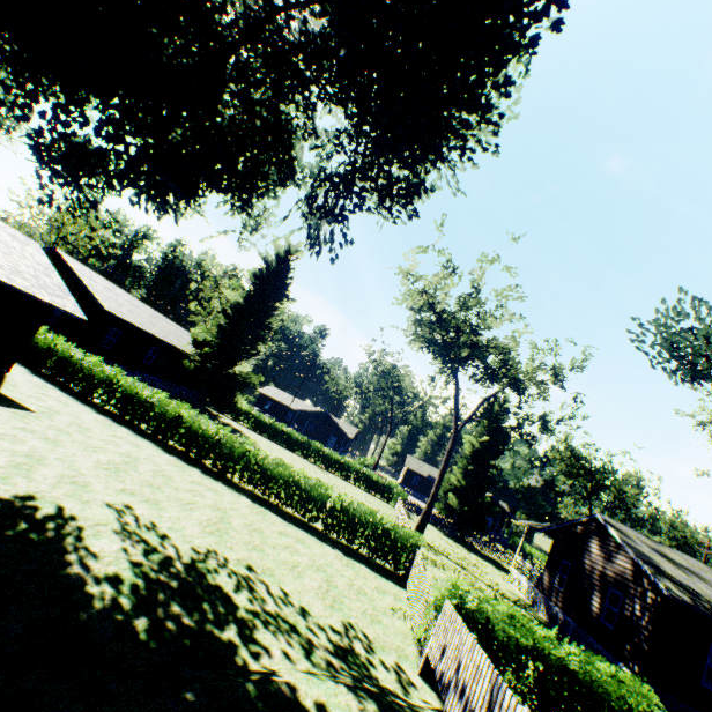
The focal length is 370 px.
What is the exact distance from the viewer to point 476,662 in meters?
6.21

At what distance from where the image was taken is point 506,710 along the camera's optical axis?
488 centimetres

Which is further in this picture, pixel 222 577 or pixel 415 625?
pixel 415 625

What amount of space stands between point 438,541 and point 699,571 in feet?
55.9

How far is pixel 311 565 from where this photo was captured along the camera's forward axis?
12134mm

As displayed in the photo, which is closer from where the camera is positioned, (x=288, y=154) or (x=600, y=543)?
(x=288, y=154)

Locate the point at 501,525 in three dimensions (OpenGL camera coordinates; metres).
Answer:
(26.96, -31.42, -68.61)

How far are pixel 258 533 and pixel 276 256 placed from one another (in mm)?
32032

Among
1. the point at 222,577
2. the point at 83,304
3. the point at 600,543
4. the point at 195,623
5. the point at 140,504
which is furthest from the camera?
the point at 83,304

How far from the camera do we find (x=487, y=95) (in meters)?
12.6

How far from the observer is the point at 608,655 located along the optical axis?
16.0 meters

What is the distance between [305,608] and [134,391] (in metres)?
14.5

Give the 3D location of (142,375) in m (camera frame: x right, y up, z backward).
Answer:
(-19.01, -1.70, -33.01)

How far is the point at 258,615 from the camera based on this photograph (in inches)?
314

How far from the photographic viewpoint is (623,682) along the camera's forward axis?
29.6ft

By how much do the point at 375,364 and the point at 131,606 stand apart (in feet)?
187

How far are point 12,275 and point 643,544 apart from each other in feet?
100

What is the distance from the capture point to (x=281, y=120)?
15.1m

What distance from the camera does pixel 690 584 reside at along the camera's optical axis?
15702mm

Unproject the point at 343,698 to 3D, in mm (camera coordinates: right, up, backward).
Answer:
(-199, -5726, -6180)

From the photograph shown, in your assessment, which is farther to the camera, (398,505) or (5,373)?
(398,505)

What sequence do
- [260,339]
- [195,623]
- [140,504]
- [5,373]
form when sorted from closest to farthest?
[195,623]
[140,504]
[5,373]
[260,339]

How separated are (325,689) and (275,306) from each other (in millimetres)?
34376
